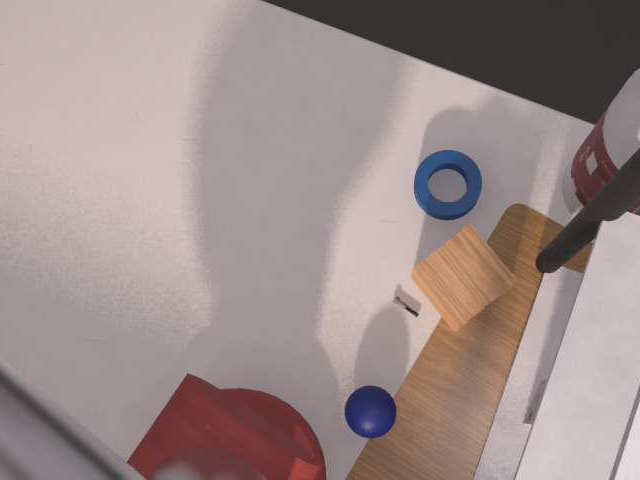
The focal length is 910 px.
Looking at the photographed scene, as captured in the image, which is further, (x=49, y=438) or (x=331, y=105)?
(x=331, y=105)

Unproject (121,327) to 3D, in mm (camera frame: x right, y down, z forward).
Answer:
(-162, 71, 742)

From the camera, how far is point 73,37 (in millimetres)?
791

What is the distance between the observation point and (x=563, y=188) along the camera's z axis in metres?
0.72

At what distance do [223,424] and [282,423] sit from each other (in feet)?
0.52

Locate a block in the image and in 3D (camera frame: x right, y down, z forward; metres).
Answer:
[462, 277], at (0.105, 0.028, 0.671)

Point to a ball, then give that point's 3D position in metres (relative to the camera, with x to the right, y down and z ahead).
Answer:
(370, 411), at (0.037, 0.127, 0.674)

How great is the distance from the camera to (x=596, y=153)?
60.7 cm

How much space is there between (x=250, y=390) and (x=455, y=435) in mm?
162

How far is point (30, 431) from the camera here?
0.32 m

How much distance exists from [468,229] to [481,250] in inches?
0.72

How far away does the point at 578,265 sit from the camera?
2.362ft

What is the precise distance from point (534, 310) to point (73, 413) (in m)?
0.38

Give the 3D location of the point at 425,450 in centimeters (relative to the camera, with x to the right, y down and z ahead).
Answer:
(8.2, 16.3, 70.4)

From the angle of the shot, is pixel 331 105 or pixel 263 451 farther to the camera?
pixel 331 105

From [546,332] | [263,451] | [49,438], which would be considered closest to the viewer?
[49,438]

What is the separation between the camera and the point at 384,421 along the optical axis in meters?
0.68

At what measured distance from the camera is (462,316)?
0.67 m

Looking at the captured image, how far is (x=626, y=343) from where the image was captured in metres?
0.50
